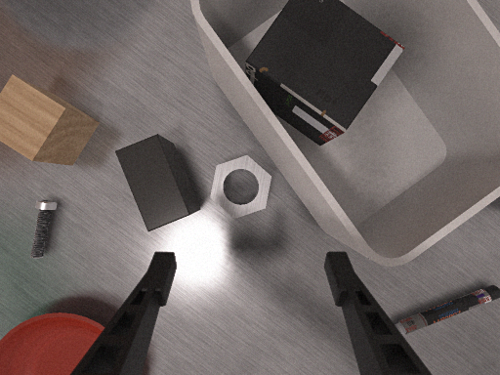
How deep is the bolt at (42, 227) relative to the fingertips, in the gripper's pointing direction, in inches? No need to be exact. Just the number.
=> 3
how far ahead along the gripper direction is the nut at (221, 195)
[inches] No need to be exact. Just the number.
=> 3
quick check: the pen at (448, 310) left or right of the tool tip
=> right
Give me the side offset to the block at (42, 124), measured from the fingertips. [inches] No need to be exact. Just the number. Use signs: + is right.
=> -5
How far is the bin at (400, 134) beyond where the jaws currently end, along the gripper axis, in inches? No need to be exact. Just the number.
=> 5
